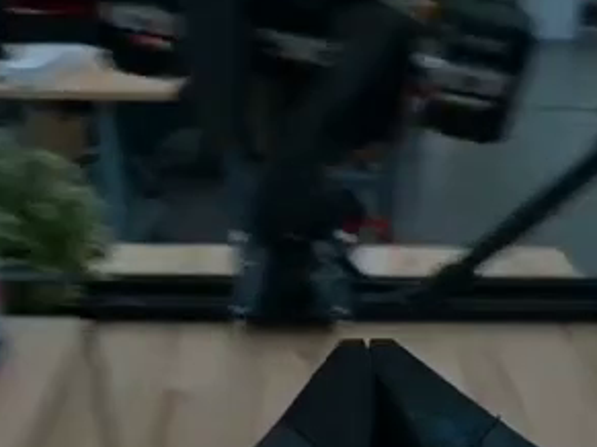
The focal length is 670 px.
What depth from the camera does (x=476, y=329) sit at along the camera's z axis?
27.69 inches

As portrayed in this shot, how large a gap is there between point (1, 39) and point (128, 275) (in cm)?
186.2

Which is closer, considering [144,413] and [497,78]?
[497,78]

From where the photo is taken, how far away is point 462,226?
9.298ft

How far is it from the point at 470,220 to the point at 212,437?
2.50 m

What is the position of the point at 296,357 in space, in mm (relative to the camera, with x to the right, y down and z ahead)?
(-2, 133, 652)

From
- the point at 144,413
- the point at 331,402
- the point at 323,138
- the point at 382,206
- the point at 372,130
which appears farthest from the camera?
the point at 382,206

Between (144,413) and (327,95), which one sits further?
(144,413)

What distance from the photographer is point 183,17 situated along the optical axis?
27.0 cm

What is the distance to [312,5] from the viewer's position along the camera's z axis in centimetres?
27.2

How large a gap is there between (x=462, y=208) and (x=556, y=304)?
7.718 ft

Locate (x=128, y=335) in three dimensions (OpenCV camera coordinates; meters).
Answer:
(-0.176, 0.117, 0.688)

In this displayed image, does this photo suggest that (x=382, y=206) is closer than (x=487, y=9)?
No

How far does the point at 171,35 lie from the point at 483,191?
10.079 feet

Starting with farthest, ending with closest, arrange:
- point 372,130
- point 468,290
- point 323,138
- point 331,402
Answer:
point 468,290 → point 372,130 → point 323,138 → point 331,402

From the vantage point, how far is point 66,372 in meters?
0.40

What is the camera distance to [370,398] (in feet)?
0.27

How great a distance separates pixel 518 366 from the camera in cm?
64.5

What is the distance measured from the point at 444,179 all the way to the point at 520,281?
264.6cm

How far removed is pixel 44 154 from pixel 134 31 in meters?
0.35

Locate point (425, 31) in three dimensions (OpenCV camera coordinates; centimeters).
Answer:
(4.9, -7.3, 25.9)

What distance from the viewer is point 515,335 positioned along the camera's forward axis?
0.69m

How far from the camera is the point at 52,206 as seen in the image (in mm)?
564
